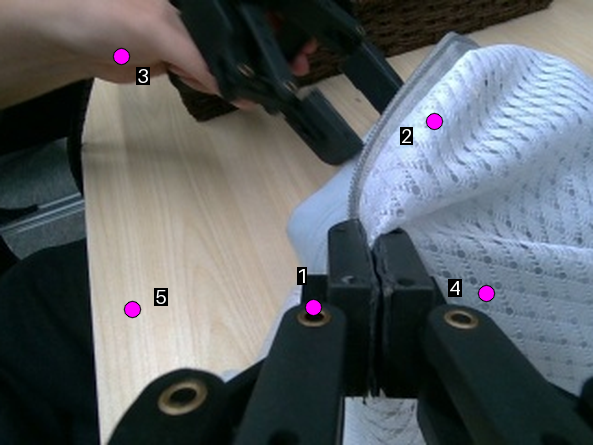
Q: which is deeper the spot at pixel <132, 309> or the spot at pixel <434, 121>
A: the spot at pixel <132, 309>
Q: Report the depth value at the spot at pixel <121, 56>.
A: approximately 232 millimetres
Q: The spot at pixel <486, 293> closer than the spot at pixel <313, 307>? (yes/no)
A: no
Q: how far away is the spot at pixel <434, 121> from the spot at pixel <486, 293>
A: approximately 52 millimetres
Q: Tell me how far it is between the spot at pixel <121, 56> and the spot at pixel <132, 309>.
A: approximately 146 millimetres
